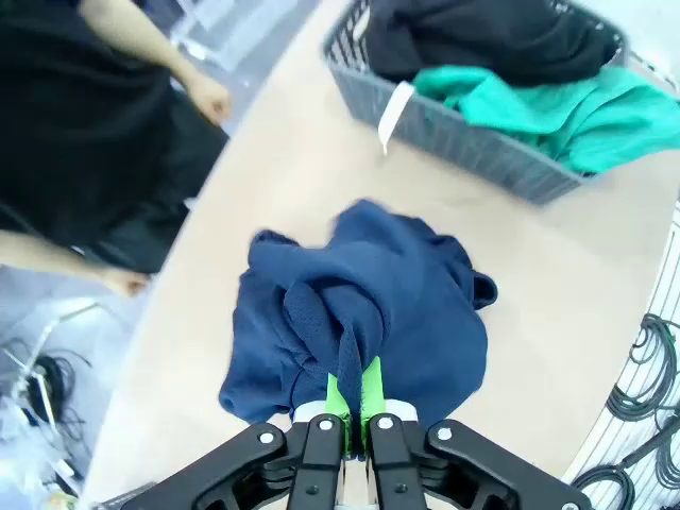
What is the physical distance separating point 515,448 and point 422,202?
1.052ft

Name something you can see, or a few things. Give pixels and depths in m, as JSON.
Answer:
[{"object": "navy garment", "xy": [361, 308], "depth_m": 0.124}]

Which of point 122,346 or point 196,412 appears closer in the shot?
point 196,412

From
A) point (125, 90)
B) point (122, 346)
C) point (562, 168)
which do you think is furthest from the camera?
point (122, 346)

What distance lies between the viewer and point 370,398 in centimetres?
11.1

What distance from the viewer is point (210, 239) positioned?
1.573ft

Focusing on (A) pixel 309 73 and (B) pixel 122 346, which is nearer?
(A) pixel 309 73

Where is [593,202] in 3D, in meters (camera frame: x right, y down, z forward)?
(0.315, -0.072, 0.406)

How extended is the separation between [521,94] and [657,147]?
0.464 ft

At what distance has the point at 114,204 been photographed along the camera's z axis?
0.518 metres

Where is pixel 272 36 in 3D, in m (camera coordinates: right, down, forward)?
(-0.310, -1.005, 1.516)

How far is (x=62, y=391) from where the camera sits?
4.801 feet

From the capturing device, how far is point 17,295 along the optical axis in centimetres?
161.2

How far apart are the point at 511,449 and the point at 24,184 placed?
701 mm

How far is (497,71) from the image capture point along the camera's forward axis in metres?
0.296

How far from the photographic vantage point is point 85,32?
0.381 metres

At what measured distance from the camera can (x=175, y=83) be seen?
0.581 metres

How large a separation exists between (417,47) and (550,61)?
0.123 meters
